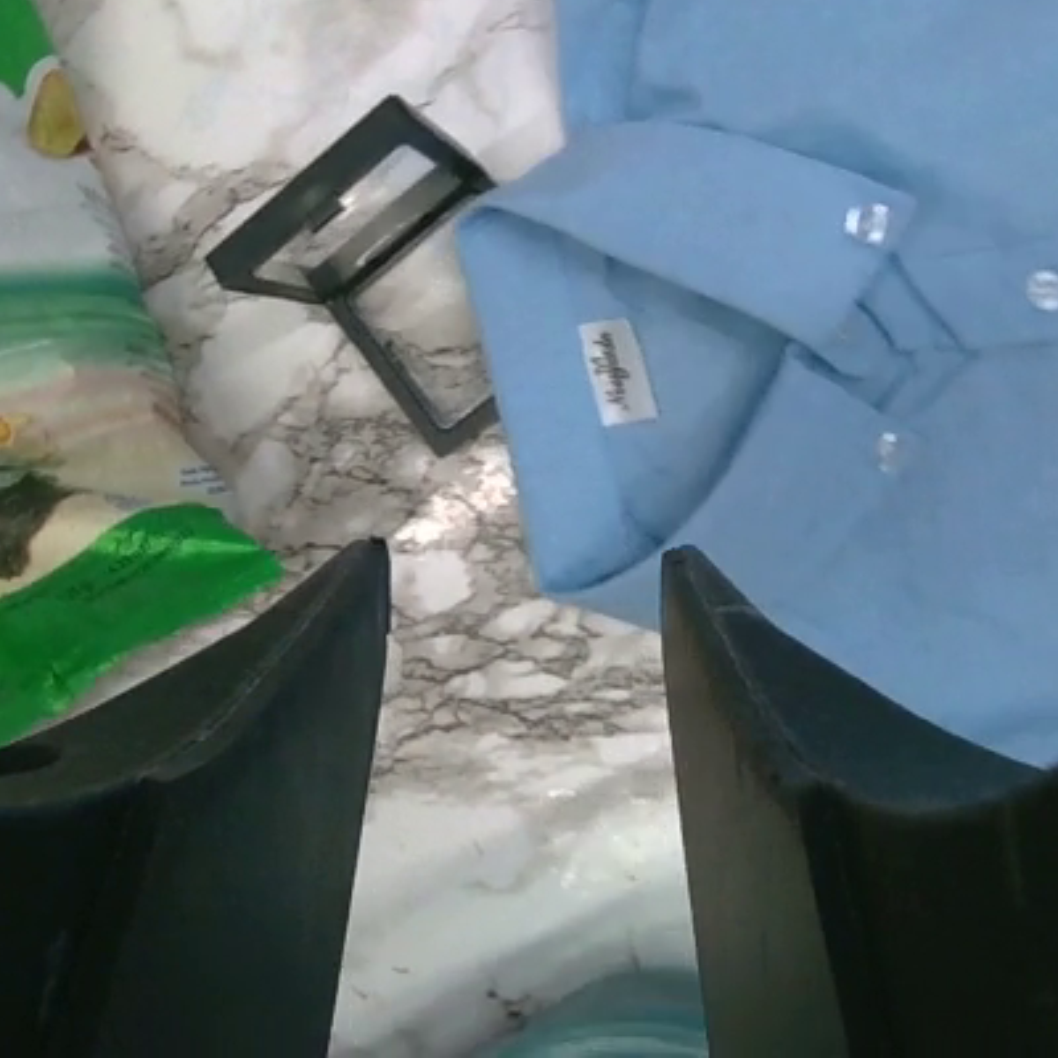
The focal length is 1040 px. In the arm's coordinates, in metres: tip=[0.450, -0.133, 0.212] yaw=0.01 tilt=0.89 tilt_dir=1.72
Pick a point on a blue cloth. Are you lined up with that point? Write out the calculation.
Blue cloth: at (974, 186)
Where the gripper would land if lowered straight down: (645, 496)
Offset right in the picture ≈ 0.101 m
Offset up in the picture ≈ 0.095 m
Picture right, in the arm's axes = (cos(yaw), sin(yaw)) = (cos(0.01), sin(0.01)) = (1.000, 0.010)
Picture up, in the arm's axes = (-sin(yaw), cos(yaw)) = (-0.010, 1.000)
Move = offset right × picture right + offset up × picture up = 0.101 × (1.000, 0.010) + 0.095 × (-0.010, 1.000) = (0.100, 0.096) m
Goal = tip + move = (0.450, -0.133) + (0.100, 0.096) = (0.550, -0.037) m
Length of the move = √(0.100² + 0.096²) = 0.139 m
Lined up (within 0.02 m)? 0.139 ≥ 0.02, so no
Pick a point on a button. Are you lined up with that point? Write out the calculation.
Button: at (1046, 289)
Where the gripper would land if lowered straight down: (645, 496)
Offset right in the picture ≈ 0.123 m
Offset up in the picture ≈ 0.063 m
Picture right, in the arm's axes = (cos(yaw), sin(yaw)) = (cos(0.01), sin(0.01)) = (1.000, 0.010)
Picture up, in the arm's axes = (-sin(yaw), cos(yaw)) = (-0.010, 1.000)
Move = offset right × picture right + offset up × picture up = 0.123 × (1.000, 0.010) + 0.063 × (-0.010, 1.000) = (0.122, 0.064) m
Goal = tip + move = (0.450, -0.133) + (0.122, 0.064) = (0.572, -0.069) m
Length of the move = √(0.122² + 0.064²) = 0.138 m
Lined up (within 0.02 m)? 0.138 ≥ 0.02, so no
